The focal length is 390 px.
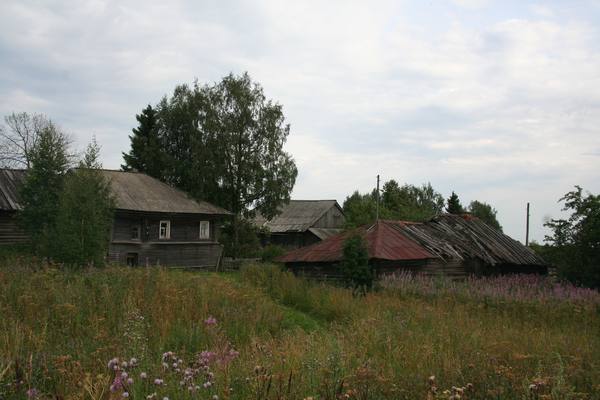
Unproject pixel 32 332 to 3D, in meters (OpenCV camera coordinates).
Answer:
(-3.48, 1.73, 5.04)

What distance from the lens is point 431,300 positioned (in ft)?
35.0

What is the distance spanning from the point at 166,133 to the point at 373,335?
105 feet

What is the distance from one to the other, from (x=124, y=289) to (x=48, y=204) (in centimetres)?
1072

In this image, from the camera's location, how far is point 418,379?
4.01 m

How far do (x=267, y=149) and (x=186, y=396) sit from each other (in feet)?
87.6

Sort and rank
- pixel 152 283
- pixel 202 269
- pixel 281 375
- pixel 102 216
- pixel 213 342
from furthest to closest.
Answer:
pixel 202 269
pixel 102 216
pixel 152 283
pixel 213 342
pixel 281 375

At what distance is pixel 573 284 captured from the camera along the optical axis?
567 inches

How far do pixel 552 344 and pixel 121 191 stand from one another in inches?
913

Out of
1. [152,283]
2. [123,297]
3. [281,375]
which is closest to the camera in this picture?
[281,375]

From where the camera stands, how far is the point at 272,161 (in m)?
29.2

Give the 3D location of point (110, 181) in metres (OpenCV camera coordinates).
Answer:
(-6.99, -0.68, 14.28)

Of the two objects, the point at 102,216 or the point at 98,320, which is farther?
the point at 102,216

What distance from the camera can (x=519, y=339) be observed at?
20.9 feet

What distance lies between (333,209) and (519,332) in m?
35.0

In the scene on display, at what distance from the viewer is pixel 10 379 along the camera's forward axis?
153 inches

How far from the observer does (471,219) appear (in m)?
23.0

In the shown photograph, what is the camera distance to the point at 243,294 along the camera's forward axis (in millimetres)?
8438

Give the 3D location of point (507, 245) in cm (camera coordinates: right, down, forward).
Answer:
(1119, 243, 2084)

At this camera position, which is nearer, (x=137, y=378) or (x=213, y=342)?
(x=137, y=378)

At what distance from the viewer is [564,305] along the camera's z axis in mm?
10102

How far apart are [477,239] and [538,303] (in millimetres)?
9716

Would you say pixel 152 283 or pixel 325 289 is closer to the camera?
pixel 152 283
